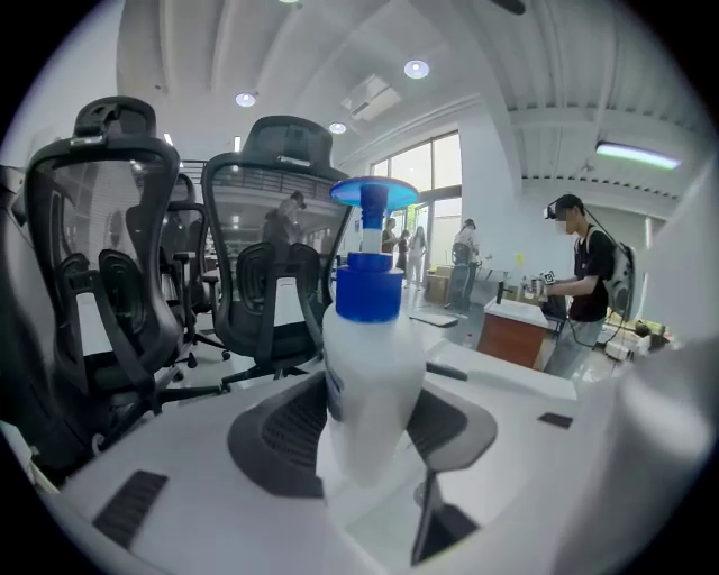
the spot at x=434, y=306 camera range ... 2.88 m
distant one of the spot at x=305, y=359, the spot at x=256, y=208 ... the spot at x=305, y=359
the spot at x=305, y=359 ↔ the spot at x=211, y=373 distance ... 0.78 m
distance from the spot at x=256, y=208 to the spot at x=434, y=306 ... 2.99 m
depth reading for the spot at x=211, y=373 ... 0.79 m
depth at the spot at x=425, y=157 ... 4.08 m
